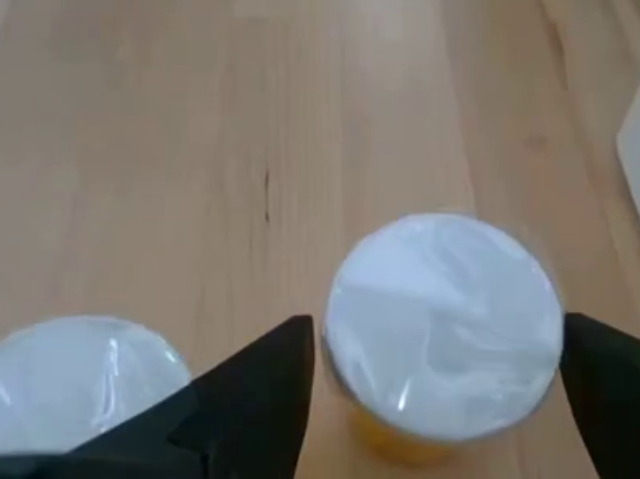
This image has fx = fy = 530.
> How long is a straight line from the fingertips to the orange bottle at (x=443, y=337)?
The fingertips are 1.7 cm from the orange bottle at (x=443, y=337).
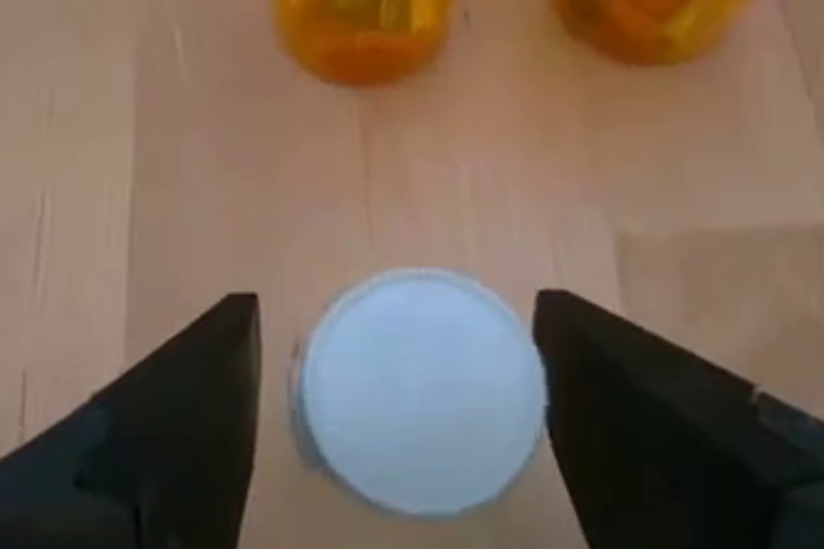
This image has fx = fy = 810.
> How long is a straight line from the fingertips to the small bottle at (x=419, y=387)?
The fingertips are 2.7 cm from the small bottle at (x=419, y=387).
